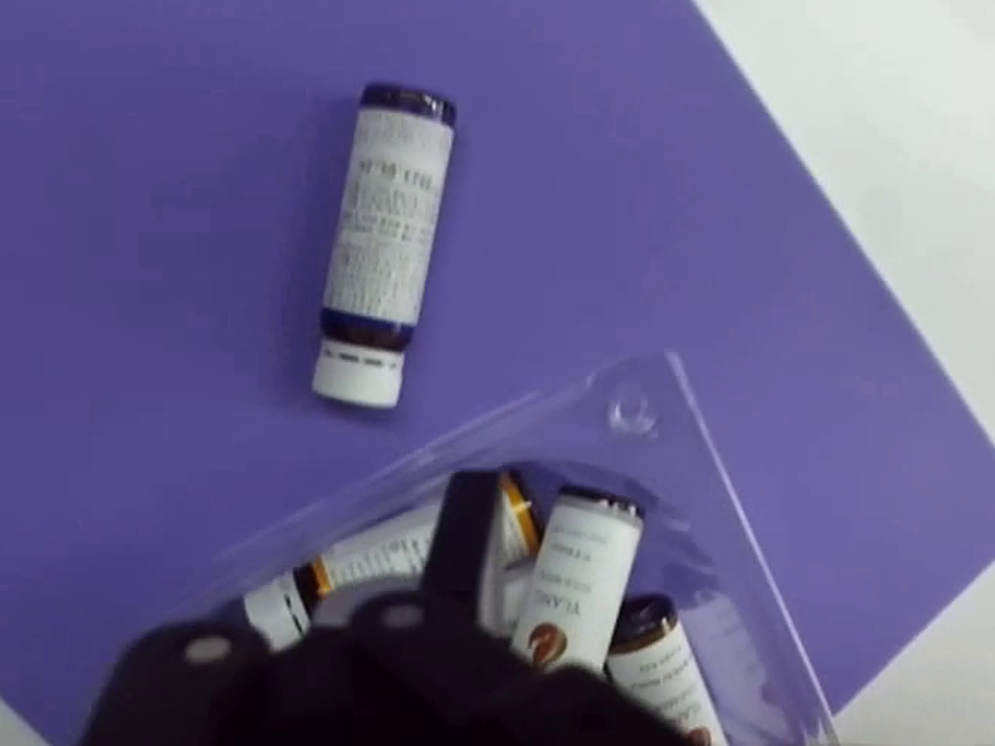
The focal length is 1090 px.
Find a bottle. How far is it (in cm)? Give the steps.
Position in the image: (403, 129)
Endpoints: (355, 403), (412, 90)
Apparent size = √((412 - 355)² + (403 - 90)²) = 318 px
Real size ≈ 7.8 cm
Distance = focal length × real size / apparent size = 1090 × 7.8 / 318 = 26.7 cm
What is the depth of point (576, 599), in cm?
28.8
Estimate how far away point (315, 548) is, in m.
0.30
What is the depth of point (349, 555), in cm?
27.8
